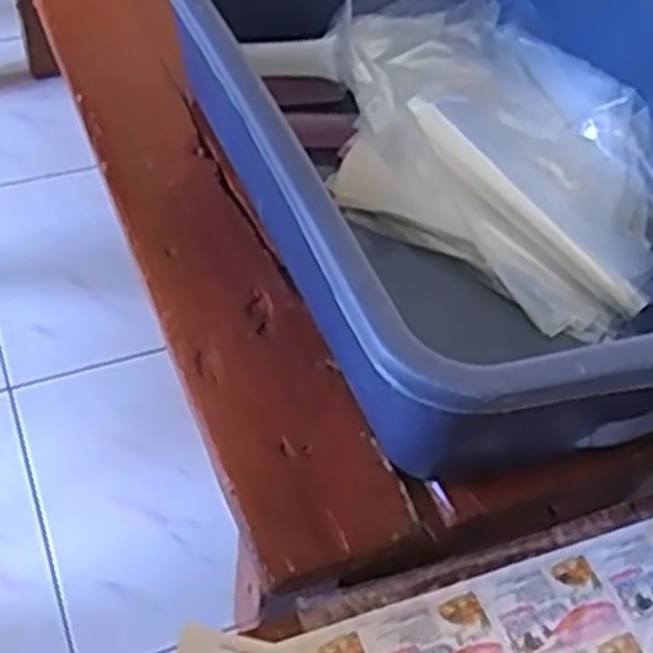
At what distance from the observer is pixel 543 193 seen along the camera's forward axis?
2.273 ft

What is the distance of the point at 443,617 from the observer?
481 mm

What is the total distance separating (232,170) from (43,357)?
355 mm

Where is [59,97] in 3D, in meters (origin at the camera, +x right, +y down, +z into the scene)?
(-0.346, -0.296, 1.181)

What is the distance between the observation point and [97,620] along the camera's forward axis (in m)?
0.787

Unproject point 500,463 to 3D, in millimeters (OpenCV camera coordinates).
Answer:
(99, 78, 540)

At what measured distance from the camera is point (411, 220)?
666 mm

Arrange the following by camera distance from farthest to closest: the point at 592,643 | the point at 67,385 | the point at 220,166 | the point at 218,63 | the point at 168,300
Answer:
the point at 67,385
the point at 220,166
the point at 168,300
the point at 218,63
the point at 592,643

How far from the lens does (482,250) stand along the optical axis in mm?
654

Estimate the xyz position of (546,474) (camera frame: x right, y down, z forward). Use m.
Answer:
(0.127, 0.085, 0.547)

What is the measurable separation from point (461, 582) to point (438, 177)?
0.299 meters

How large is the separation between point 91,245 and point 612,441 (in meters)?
0.644

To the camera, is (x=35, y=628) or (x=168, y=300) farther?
(x=35, y=628)

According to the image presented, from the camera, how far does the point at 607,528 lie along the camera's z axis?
1.728ft

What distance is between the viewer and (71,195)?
1082 millimetres

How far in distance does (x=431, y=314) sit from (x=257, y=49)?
0.244 m

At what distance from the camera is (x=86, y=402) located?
2.913 feet

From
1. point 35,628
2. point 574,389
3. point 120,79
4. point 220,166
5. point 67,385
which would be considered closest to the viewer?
point 574,389

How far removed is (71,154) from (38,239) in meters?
0.135

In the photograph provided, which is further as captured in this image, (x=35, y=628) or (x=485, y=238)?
(x=35, y=628)

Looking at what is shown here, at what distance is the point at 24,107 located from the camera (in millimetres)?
1159

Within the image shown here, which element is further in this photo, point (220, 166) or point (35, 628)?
point (35, 628)

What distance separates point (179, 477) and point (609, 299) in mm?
408
